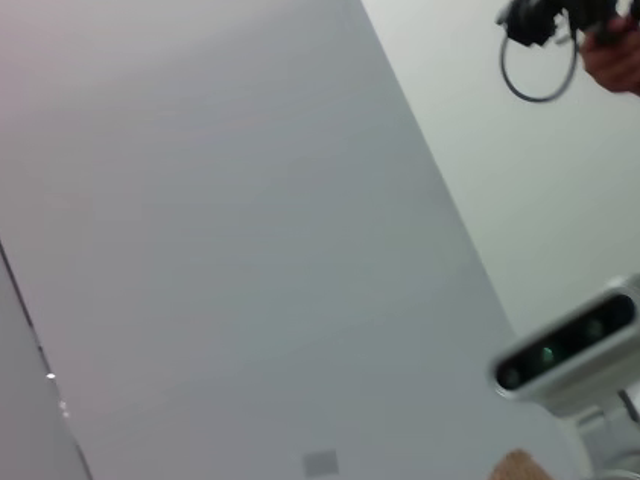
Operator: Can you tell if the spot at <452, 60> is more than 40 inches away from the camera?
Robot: Yes.
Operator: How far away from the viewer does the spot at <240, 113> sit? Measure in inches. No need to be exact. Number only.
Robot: 34
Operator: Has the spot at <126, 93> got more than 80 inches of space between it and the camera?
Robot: No.
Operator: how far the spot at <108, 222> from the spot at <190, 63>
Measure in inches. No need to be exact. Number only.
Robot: 6
